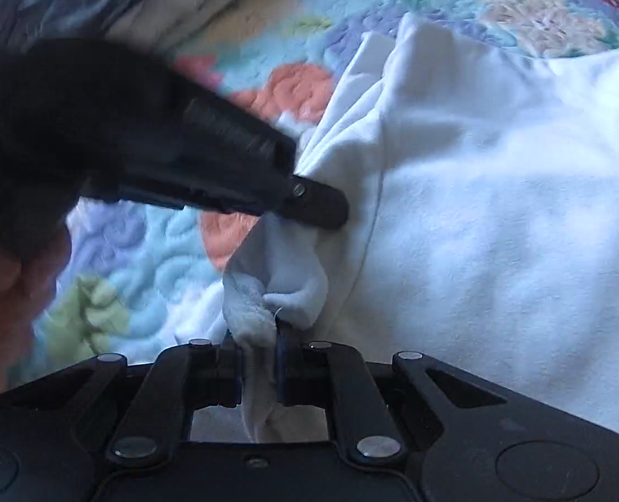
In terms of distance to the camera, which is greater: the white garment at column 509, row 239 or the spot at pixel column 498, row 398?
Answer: the white garment at column 509, row 239
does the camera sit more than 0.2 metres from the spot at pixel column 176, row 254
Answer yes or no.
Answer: yes
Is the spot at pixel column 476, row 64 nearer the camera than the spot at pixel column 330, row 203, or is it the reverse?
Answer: the spot at pixel column 330, row 203
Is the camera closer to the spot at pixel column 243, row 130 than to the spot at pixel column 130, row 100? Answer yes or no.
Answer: no
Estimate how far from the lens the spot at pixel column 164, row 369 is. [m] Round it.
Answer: around 0.08 metres
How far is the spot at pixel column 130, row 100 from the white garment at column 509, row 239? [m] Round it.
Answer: around 0.15 metres
